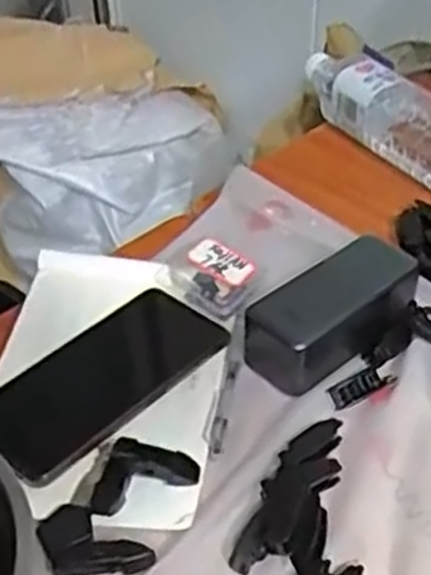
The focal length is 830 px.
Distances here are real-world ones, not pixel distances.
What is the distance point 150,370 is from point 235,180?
193 millimetres

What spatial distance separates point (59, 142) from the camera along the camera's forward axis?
117.0 centimetres

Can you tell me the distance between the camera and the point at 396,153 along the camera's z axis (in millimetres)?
733

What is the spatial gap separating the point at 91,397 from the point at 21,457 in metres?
0.058

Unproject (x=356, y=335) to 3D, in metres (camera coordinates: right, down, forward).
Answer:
(0.097, 0.033, 0.561)

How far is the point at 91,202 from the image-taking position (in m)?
1.193

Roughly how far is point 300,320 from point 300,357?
0.084 feet

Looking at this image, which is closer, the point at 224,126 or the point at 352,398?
the point at 352,398

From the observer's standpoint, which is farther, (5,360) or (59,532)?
(5,360)

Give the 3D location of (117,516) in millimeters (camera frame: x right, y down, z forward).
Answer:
(-56, 132, 473)

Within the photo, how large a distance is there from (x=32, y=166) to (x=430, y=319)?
752 mm

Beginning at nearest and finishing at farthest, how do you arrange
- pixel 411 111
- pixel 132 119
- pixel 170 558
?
pixel 170 558 → pixel 411 111 → pixel 132 119

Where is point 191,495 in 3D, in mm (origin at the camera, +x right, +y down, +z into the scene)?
(-14, 123, 485)

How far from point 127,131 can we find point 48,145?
0.107m

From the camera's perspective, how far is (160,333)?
0.570 m

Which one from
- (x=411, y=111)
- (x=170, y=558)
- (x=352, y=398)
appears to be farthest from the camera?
(x=411, y=111)

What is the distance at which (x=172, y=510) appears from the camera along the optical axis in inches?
18.71

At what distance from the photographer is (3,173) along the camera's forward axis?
48.14 inches

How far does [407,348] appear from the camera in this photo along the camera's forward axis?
0.561 meters

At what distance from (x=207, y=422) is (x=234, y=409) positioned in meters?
0.022

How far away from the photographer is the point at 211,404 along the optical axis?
536mm

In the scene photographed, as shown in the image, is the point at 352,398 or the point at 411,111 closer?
the point at 352,398

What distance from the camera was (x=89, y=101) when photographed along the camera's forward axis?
1.184 metres
